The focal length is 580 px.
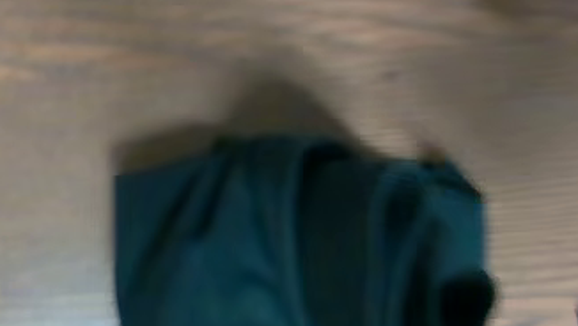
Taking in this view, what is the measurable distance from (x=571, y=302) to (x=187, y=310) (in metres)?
0.246

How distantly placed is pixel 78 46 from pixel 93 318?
161 millimetres

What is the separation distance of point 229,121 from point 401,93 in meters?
0.111

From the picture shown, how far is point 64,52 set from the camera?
33.2 centimetres

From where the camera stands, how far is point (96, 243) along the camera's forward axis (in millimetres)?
319

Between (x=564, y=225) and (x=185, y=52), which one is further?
(x=564, y=225)

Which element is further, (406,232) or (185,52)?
(185,52)

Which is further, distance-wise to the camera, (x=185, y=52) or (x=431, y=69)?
(x=431, y=69)

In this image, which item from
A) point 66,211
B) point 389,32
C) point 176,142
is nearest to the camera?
point 66,211

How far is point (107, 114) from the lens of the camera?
33.3 centimetres

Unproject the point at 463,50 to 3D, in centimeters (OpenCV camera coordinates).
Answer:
(10.9, -7.1, 39.7)

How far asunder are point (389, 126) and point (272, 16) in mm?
100

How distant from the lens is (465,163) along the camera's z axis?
385 mm

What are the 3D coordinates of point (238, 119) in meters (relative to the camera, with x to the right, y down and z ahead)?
(-0.032, -0.026, 0.353)

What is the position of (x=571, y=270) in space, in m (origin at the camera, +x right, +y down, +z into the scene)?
(0.176, 0.069, 0.391)

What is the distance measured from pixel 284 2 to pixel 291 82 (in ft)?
0.167

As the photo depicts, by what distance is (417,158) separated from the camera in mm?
378

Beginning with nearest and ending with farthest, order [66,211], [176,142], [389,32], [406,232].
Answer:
[406,232] < [66,211] < [176,142] < [389,32]

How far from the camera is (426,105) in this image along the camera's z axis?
1.262 feet

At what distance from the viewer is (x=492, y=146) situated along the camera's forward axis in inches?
15.40

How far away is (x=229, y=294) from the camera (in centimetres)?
30.1

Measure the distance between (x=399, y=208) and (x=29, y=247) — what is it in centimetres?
20.4

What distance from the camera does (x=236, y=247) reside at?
30.3cm
